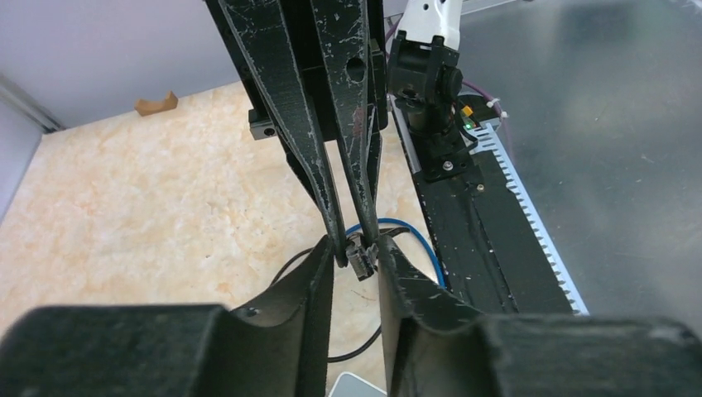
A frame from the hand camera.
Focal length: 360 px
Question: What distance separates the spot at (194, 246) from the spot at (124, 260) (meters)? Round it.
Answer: They're about 0.11 meters apart.

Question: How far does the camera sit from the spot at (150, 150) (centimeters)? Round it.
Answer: Its depth is about 65 centimeters.

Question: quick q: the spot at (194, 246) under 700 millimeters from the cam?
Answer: yes

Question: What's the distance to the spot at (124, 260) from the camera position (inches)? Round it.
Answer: That's 21 inches.

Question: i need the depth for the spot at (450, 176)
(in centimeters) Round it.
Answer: I'd estimate 48 centimeters.

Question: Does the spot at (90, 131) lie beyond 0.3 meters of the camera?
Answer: yes

